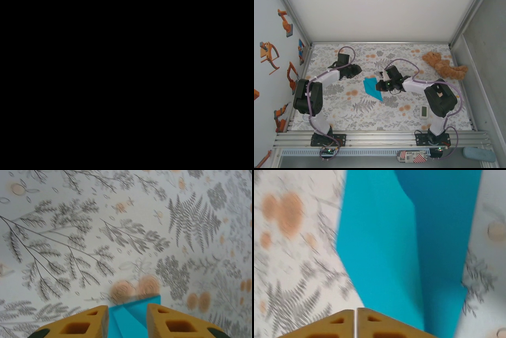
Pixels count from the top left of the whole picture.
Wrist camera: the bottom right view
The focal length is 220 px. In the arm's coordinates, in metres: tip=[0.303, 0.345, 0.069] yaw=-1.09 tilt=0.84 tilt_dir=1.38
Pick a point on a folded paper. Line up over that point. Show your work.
Folded paper: pixel (419, 209)
Spot straight below the gripper: (412, 297)
Error right in the image ≈ 0.007 m
Error up in the image ≈ 0.054 m
Image right, in the arm's axes = (cos(yaw), sin(yaw)) = (cos(-1.09), sin(-1.09)) = (0.462, -0.887)
Image up, in the arm's axes = (-sin(yaw), cos(yaw)) = (0.887, 0.462)
Move = error right × image right + error up × image up = 0.007 × (0.462, -0.887) + 0.054 × (0.887, 0.462) = (0.051, 0.019) m
Target = tip + move = (0.303, 0.345) + (0.051, 0.019) = (0.354, 0.364) m
Length of the move = √(0.051² + 0.019²) = 0.054 m
Lined up already (within 0.02 m)? 0.054 ≥ 0.02, so no
